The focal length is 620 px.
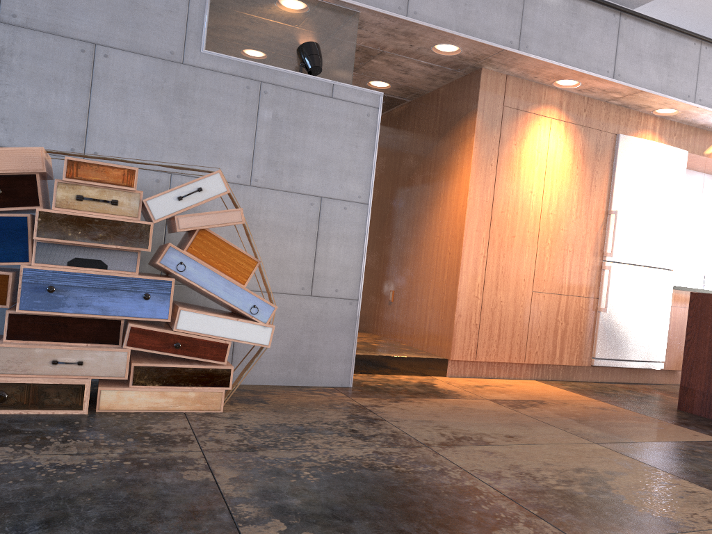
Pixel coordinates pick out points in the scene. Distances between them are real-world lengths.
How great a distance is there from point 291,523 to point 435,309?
150 inches

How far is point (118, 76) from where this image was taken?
3.74 m

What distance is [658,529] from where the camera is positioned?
7.54 ft

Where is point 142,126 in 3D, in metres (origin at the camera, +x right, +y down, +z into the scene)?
(-1.48, -0.95, 3.81)

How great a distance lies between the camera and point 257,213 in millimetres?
4127

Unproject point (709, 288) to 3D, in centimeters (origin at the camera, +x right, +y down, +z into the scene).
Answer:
(413, 11, 777)

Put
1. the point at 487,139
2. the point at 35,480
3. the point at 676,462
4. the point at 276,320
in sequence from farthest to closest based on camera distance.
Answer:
the point at 487,139 > the point at 276,320 > the point at 676,462 > the point at 35,480

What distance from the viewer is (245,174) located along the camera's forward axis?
408cm

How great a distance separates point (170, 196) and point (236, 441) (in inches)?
50.6

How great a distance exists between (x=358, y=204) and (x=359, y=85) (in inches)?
91.2

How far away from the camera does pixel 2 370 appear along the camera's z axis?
2911 mm

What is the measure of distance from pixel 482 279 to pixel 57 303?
3.48 metres

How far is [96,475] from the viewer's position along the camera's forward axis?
224 cm

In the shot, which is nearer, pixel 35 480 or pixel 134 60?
pixel 35 480

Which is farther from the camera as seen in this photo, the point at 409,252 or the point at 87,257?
the point at 409,252

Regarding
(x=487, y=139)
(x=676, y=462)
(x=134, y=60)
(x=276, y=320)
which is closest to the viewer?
(x=676, y=462)

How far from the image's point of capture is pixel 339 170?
435cm

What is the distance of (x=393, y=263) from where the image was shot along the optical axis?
661 cm

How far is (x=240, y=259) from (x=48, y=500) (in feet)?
5.54

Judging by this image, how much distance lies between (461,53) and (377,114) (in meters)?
1.13

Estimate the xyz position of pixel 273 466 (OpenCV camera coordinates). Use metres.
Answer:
(-0.45, 0.77, 2.54)

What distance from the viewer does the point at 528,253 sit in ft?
18.5

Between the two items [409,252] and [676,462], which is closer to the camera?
[676,462]
